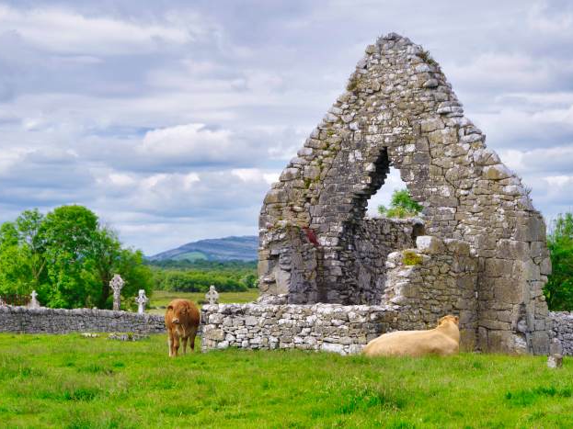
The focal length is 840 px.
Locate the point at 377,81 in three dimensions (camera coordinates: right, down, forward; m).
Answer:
(2.47, -3.61, 22.82)

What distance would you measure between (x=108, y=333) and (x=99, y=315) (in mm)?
4092

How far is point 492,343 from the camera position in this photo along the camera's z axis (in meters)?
19.9

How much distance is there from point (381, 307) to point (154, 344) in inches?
427

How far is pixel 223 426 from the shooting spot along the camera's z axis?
10.9 m

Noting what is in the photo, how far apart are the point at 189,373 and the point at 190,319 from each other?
4.41 meters

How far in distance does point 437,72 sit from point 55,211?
191 feet

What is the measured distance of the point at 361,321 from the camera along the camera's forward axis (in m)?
17.3

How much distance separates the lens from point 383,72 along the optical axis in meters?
22.7

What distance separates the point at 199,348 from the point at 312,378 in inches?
322

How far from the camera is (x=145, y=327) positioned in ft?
134

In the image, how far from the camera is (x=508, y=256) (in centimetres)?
1982

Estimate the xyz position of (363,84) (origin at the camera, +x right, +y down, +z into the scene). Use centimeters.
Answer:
(212, -358, 2306)

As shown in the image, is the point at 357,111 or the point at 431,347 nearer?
the point at 431,347

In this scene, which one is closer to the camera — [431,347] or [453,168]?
[431,347]

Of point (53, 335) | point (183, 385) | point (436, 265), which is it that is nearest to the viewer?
point (183, 385)

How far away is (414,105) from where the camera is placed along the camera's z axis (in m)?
22.0

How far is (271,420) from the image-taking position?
11.1m

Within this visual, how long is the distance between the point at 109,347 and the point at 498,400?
44.5ft

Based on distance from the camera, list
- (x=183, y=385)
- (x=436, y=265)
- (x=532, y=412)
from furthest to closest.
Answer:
(x=436, y=265)
(x=183, y=385)
(x=532, y=412)

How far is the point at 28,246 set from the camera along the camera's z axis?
74615 millimetres

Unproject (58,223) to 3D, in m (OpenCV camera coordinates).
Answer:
(-20.12, 0.81, 74.59)

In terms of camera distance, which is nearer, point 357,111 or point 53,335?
point 357,111
